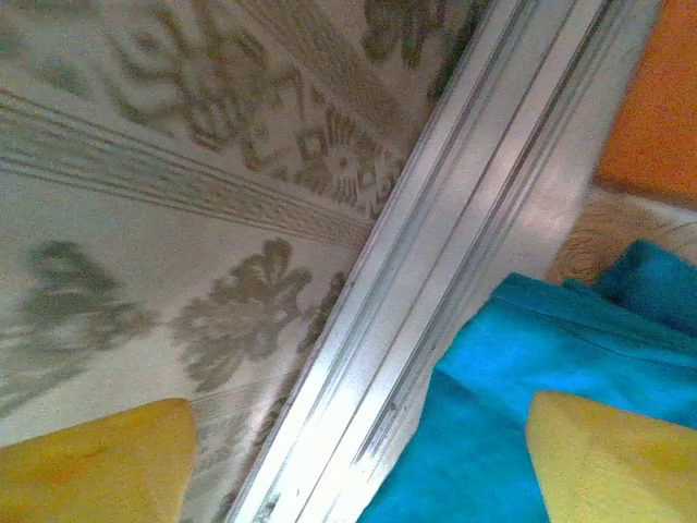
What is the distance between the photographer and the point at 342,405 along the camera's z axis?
20.3 centimetres

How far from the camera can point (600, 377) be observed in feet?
0.352

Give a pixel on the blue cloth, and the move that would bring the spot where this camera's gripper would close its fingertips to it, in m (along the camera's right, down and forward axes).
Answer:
(512, 372), offset (0.044, -0.003, 0.027)

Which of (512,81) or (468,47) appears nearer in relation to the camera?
(512,81)

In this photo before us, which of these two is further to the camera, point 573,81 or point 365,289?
point 365,289

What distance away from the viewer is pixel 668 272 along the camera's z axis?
0.112 metres

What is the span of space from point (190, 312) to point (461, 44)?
6.43 inches

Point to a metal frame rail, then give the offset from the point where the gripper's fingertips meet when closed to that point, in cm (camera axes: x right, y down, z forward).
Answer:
(457, 251), offset (3.7, -3.8, 6.3)

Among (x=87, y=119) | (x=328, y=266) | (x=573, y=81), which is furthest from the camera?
(x=328, y=266)

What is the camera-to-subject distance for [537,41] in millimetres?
147

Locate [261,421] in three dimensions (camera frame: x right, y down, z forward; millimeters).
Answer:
(-47, 83, 222)

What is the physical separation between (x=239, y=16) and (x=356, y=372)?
0.150m

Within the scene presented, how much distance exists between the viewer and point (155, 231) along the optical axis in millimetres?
111

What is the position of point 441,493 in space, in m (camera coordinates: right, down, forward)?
(0.027, 0.069, 0.125)

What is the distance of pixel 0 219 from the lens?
8.0cm

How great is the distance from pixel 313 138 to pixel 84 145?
0.245 feet

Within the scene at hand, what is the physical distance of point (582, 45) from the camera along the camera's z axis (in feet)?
0.457

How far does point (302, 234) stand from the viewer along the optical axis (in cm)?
16.9
